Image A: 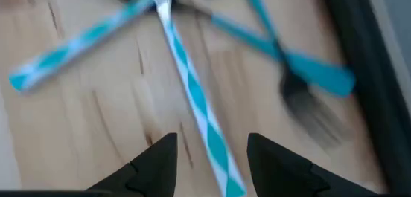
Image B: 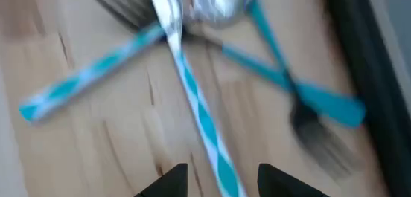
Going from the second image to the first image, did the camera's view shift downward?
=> yes
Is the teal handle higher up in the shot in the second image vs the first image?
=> no
